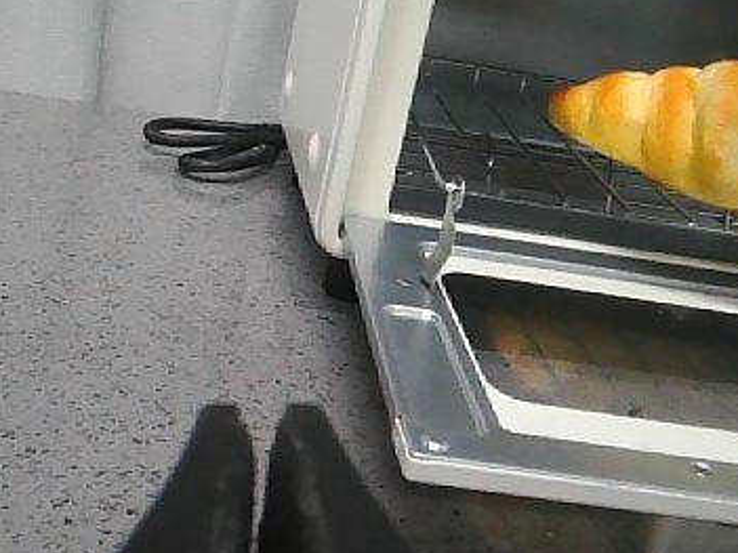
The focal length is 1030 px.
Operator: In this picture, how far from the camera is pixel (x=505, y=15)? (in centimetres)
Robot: about 59.4 centimetres
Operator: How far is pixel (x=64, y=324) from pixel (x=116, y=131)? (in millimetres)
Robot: about 256 millimetres
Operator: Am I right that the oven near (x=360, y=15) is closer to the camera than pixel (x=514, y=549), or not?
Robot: nope
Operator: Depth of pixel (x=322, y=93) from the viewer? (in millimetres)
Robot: about 442 millimetres
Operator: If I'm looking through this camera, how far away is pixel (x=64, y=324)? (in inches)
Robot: about 14.6 inches
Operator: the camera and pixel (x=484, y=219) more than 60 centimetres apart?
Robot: nope
